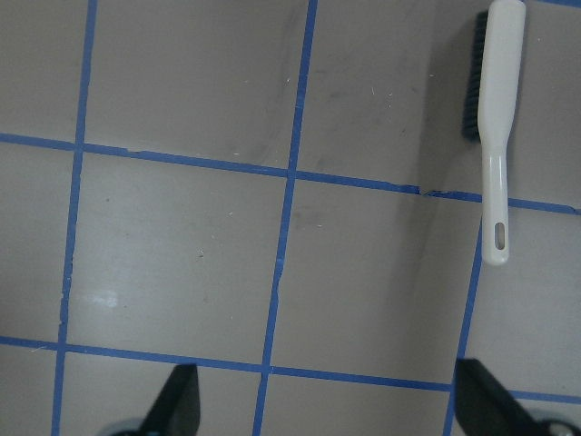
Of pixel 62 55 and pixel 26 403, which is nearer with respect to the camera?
pixel 62 55

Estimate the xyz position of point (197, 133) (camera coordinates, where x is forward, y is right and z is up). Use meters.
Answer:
(0.482, -0.107, 0.099)

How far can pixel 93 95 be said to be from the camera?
473 millimetres

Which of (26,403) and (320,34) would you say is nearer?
(320,34)

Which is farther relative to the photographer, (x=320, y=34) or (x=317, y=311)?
(x=317, y=311)

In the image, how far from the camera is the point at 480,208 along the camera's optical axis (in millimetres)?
504

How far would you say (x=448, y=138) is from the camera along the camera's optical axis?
494 millimetres

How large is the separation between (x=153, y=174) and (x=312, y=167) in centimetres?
18.3

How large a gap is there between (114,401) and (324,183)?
36.6cm

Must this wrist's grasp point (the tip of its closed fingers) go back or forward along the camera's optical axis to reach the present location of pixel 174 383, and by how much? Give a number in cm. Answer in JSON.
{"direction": "back", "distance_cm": 3.1}

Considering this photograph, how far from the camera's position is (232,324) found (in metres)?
0.51

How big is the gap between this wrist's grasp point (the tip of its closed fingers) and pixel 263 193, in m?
0.35

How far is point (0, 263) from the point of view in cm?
48.8

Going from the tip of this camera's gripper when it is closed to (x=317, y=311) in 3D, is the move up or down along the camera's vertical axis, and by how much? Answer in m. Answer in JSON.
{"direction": "down", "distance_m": 0.053}

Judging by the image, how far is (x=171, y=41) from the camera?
1.542 ft

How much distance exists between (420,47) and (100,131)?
0.38 m

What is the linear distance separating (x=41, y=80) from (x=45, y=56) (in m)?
0.03

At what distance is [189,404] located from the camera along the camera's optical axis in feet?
0.44

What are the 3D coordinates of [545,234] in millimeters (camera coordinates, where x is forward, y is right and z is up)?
(511, 308, -18)

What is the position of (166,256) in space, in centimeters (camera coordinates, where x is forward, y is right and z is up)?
(49.5, -14.7, -4.3)

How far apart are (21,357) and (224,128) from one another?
36.5 centimetres

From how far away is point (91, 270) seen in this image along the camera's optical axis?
0.49 metres

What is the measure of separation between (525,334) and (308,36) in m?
0.45

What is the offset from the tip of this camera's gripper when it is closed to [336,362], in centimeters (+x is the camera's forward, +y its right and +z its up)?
(35.7, 4.3, -11.8)

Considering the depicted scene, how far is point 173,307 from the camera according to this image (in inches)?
19.75
